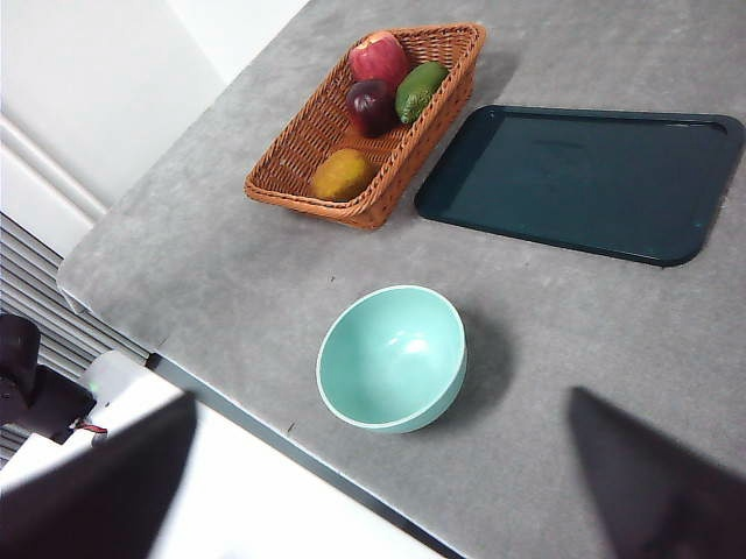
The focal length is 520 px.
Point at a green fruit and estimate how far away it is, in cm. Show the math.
Location: (420, 91)
Endpoints: (397, 115), (437, 63)
Size in the image = √((437 - 397)² + (115 - 63)²) = 66 px
True size ≈ 7.1 cm
Depth = focal length × true size / size in the image = 520 × 7.1 / 66 = 55.9 cm
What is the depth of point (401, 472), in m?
0.395
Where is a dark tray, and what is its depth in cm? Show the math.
Location: (582, 182)
Endpoints: (449, 145), (724, 197)
Size in the image = √((724 - 449)² + (197 - 145)²) = 280 px
True size ≈ 27.0 cm
Depth = focal length × true size / size in the image = 520 × 27.0 / 280 = 50.1 cm
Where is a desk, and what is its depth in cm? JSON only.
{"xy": [234, 255], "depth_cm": 63.4}
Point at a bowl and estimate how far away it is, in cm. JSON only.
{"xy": [394, 358], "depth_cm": 44.8}
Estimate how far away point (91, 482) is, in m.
0.085
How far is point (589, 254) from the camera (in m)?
0.440
